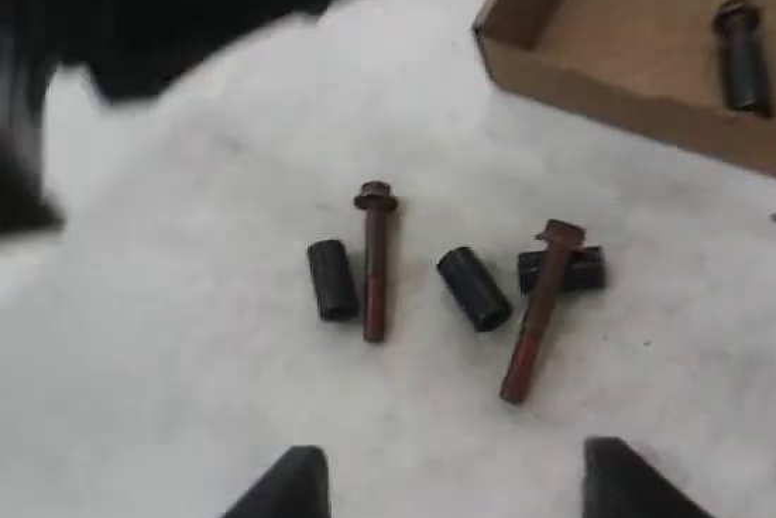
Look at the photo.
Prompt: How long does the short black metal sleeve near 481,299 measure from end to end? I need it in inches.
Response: 1.4

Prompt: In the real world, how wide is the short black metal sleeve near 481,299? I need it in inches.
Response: 0.7

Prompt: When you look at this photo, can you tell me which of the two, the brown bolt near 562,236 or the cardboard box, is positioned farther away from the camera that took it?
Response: cardboard box

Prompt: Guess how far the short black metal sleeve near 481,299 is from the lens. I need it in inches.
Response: 10.9

